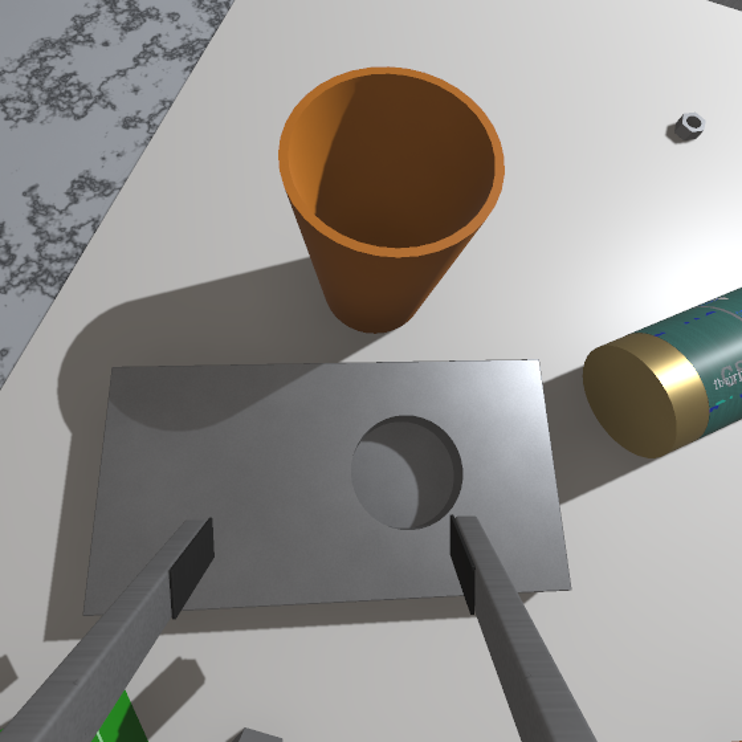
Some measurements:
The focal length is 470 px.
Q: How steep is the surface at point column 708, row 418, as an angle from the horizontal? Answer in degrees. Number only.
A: 44
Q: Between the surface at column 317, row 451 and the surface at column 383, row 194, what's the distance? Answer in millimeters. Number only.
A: 113
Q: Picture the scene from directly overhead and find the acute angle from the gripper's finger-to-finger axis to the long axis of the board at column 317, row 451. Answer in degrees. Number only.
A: 1
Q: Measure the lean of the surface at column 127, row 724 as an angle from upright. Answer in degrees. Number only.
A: 0
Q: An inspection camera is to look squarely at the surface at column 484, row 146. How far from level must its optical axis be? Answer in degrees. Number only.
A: 8
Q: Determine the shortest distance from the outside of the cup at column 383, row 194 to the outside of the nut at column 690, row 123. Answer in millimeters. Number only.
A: 175
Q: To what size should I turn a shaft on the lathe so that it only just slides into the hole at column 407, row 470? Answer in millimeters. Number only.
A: 45
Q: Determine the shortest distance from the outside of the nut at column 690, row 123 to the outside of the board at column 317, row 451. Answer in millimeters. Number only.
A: 175
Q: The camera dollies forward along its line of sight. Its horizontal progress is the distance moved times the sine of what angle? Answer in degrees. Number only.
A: 16
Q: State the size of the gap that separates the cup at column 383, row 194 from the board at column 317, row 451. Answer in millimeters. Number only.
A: 18
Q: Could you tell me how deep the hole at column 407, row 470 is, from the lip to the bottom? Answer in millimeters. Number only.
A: 16
